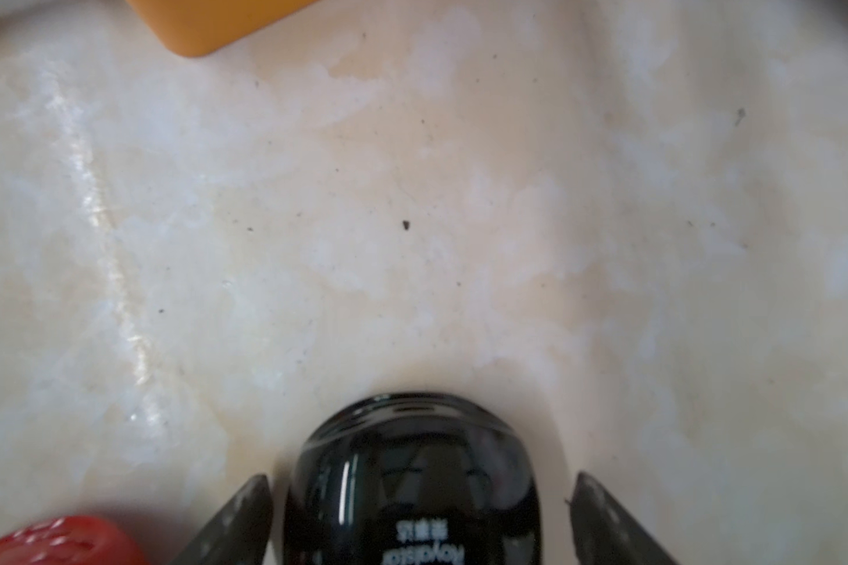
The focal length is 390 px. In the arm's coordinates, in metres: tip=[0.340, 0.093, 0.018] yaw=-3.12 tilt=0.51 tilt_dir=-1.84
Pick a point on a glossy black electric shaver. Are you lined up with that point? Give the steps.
Glossy black electric shaver: pixel (412, 525)
Where the gripper would land: (422, 503)
Offset right in the image ~ -0.006 m
Offset up in the image ~ 0.006 m, after correcting for the viewing angle (in raw pixels, the point is below the landing spot)
Image right, in the arm's axes = (cos(yaw), sin(yaw)) = (cos(-3.12), sin(-3.12)) = (-1.000, -0.022)
Image up, in the arm's axes = (-sin(yaw), cos(yaw)) = (0.022, -1.000)
Move = offset right * image right + offset up * image up = -0.006 * (-1.000, -0.022) + 0.006 * (0.022, -1.000) = (0.006, -0.006) m
Target = tip + move = (0.340, 0.093) + (0.006, -0.006) = (0.346, 0.087) m
Distance to move = sqrt(0.006**2 + (-0.006)**2) = 0.008 m
Lined up (within 0.02 m)? 0.008 < 0.02, so yes
